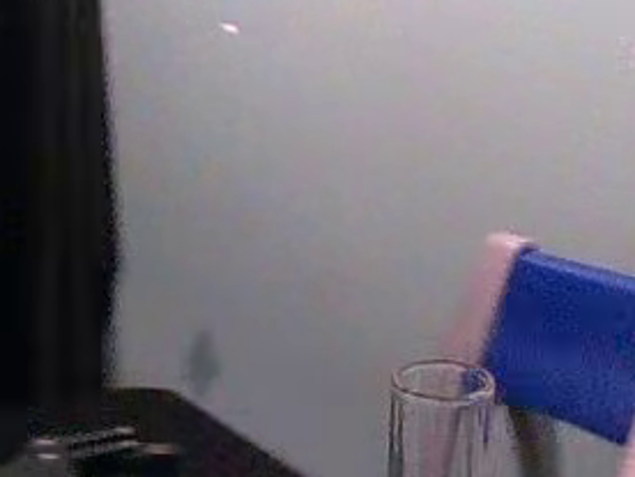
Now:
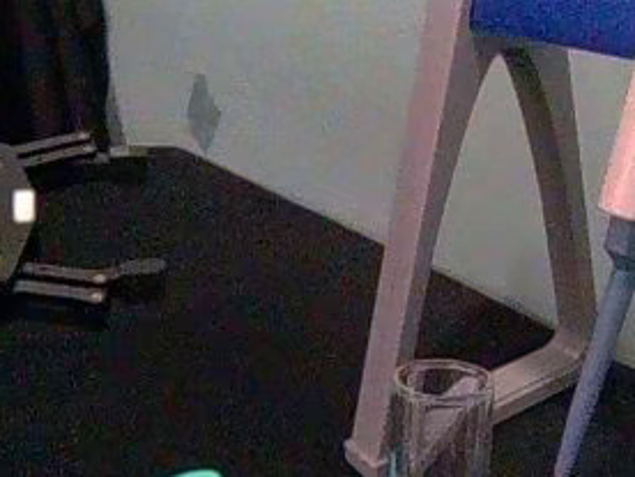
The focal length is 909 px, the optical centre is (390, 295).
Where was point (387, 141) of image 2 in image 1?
[379, 424]
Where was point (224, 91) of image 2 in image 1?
[228, 350]
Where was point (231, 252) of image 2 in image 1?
out of view
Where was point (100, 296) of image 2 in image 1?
out of view
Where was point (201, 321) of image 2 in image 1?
out of view
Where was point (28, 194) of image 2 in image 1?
out of view
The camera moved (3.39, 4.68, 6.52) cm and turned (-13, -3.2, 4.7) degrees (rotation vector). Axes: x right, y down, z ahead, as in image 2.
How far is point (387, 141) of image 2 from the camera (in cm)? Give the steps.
Match in image 1: (379, 424)
Lens distortion: small
Without the rotation = (379, 424) rotated by (13, 3.2, -4.7) degrees = (432, 215)
Disparity in y = 215 - 141 = 74 px
Pixels from centre = 215 - 295 = -80 px
Depth = (focal length * move down - pixels from centre * move ahead) / disparity = (909 * 4.68 - (-80) * 6.52) / 74 = (4254.12 - (-521.6)) / 74 = 4775.72 / 74 = 64.5 cm
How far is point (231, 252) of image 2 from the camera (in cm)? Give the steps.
Match in image 1: out of view, so can't triangulate
Depth by eye ≈ 67.3 cm
